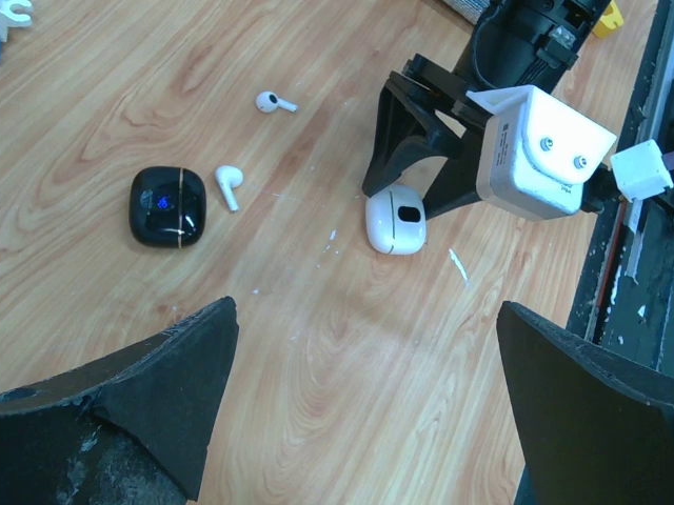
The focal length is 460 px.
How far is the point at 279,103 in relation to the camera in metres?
0.351

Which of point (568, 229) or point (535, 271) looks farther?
point (568, 229)

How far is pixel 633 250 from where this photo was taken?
0.425 m

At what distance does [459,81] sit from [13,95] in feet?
0.911

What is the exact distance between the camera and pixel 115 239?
295mm

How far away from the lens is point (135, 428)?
8.7 cm

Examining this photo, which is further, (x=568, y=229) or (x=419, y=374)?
(x=568, y=229)

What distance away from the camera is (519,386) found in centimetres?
12.4

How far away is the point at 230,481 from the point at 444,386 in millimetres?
157

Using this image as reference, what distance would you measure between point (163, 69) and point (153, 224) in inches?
5.03

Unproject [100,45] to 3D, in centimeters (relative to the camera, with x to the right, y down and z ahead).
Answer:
(-16.4, -14.4, 32.9)

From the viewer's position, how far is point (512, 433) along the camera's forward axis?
1.091 ft

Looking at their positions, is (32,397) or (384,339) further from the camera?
(384,339)

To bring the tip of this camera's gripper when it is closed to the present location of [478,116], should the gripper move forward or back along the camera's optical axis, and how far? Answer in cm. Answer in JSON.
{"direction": "forward", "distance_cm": 7.9}

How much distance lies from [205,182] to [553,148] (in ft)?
0.750

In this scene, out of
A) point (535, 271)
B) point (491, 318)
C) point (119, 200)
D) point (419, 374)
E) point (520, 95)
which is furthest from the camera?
point (535, 271)

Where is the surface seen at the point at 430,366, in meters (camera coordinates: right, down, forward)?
(0.069, 0.084, 0.330)

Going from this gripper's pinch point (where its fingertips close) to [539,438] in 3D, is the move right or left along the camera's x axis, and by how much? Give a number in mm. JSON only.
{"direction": "right", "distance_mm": 40}

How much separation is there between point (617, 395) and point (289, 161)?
29.7 cm

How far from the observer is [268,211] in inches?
12.95

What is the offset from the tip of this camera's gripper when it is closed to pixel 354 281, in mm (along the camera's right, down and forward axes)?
(3, 2, 183)

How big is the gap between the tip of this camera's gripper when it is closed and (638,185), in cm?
13.4

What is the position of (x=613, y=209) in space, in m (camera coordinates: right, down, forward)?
(0.293, -0.045, 0.460)

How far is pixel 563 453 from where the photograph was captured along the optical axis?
9.6 centimetres

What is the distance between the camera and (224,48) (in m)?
0.357

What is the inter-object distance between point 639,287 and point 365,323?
283mm

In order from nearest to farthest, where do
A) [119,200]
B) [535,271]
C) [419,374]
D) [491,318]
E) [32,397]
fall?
[32,397], [119,200], [419,374], [491,318], [535,271]
